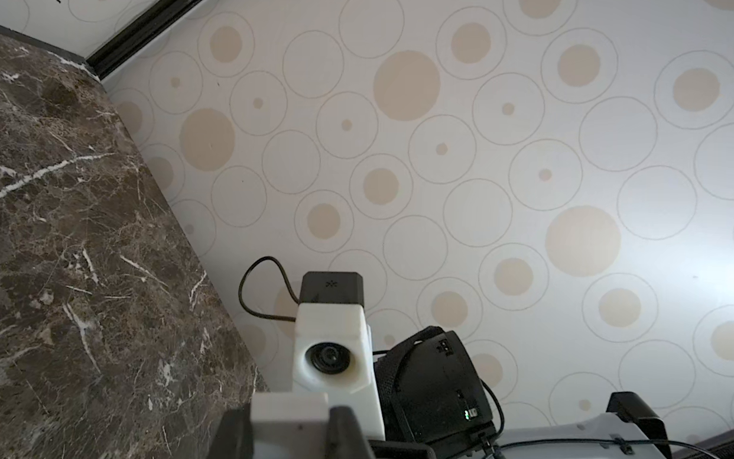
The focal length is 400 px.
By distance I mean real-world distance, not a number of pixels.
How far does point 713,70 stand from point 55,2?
94.2 centimetres

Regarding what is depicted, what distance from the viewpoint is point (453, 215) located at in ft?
2.272

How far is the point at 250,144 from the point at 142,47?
0.256 metres

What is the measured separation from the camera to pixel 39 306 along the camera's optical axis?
1.012ft

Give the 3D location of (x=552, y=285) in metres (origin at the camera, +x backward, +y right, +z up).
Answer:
(-0.711, 0.283, -0.081)

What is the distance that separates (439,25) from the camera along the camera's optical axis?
647 millimetres

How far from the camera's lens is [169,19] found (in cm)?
61.4

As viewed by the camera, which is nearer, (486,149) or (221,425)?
(221,425)

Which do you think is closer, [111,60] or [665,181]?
[111,60]

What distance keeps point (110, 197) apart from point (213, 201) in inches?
8.64

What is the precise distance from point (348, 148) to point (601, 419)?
455mm

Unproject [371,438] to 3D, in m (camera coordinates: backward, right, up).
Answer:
(-0.218, 0.000, -0.101)

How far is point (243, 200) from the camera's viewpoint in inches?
26.90

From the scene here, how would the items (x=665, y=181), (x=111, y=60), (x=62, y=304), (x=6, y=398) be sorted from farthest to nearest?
(x=665, y=181) > (x=111, y=60) > (x=62, y=304) > (x=6, y=398)

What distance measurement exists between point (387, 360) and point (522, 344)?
48.8 cm

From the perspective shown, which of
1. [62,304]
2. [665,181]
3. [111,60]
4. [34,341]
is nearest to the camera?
[34,341]

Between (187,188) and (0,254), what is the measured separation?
1.301ft

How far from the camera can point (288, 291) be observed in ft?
2.333

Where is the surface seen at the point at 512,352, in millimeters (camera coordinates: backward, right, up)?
(-728, 228, -186)

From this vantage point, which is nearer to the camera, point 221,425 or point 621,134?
point 221,425

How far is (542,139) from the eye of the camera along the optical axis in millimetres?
676

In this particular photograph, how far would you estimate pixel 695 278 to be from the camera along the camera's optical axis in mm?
711

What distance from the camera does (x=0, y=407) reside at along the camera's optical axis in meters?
0.248
